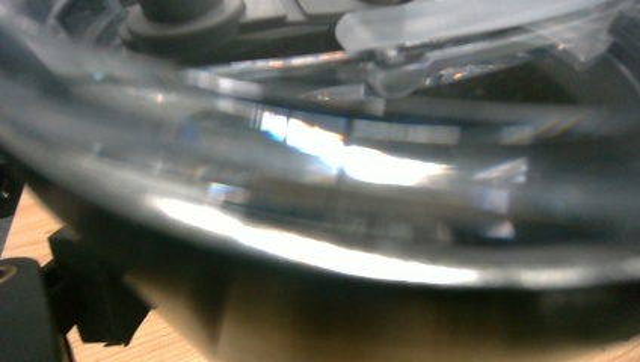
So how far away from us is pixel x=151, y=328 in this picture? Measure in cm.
20.7
